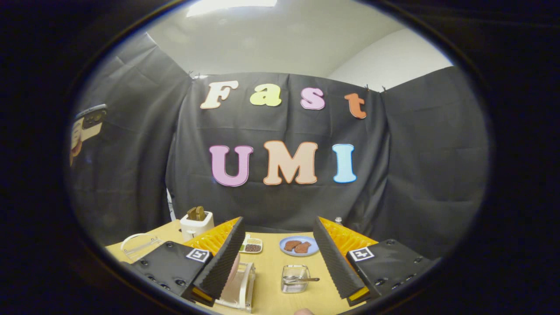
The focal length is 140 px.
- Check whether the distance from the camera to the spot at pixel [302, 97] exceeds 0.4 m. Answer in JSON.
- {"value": true}
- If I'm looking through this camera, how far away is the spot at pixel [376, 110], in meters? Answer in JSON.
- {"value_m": 1.025}
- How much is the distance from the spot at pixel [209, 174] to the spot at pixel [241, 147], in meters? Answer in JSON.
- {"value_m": 0.315}
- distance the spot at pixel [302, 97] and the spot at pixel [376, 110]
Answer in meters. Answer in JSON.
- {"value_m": 0.699}
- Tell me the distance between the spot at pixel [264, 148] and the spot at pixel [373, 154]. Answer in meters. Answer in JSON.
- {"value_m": 0.822}
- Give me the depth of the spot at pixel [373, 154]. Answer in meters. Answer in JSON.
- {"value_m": 0.946}
